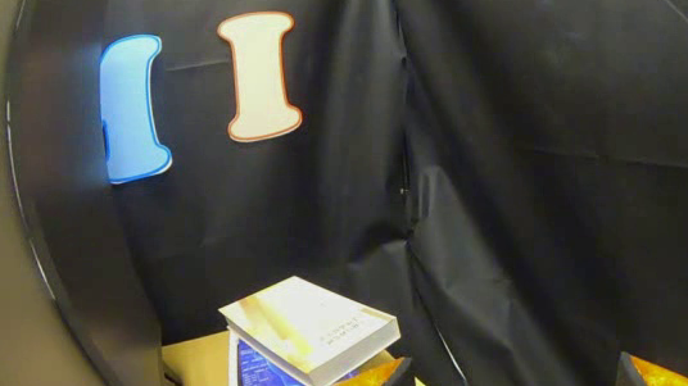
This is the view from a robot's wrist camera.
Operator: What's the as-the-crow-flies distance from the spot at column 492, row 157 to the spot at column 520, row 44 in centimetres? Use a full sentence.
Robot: A straight line from the spot at column 492, row 157 to the spot at column 520, row 44 would be 24.6 cm long.
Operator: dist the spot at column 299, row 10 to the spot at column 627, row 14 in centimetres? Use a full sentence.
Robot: A string stretched from the spot at column 299, row 10 to the spot at column 627, row 14 would measure 70.5 cm.
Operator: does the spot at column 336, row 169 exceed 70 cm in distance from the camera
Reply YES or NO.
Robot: YES
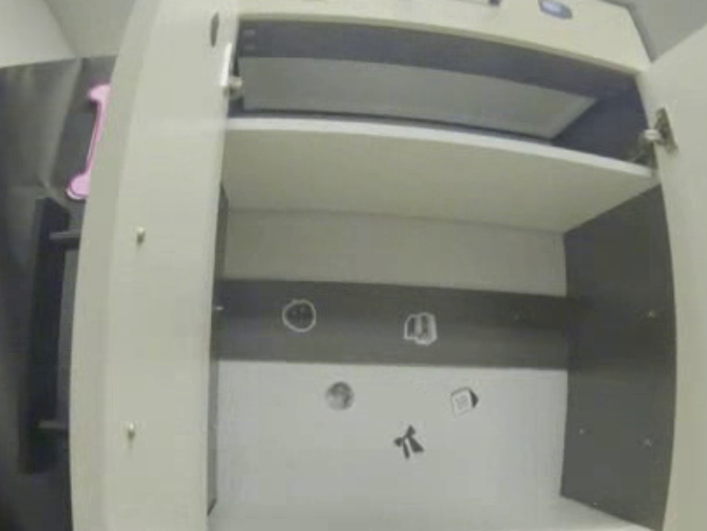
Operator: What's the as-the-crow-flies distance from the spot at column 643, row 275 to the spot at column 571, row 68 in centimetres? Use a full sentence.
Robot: A straight line from the spot at column 643, row 275 to the spot at column 571, row 68 would be 37.2 cm long.
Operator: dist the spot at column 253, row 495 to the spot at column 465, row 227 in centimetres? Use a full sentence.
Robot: A string stretched from the spot at column 253, row 495 to the spot at column 465, row 227 would measure 54.2 cm.
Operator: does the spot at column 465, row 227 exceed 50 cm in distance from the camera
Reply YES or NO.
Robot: YES
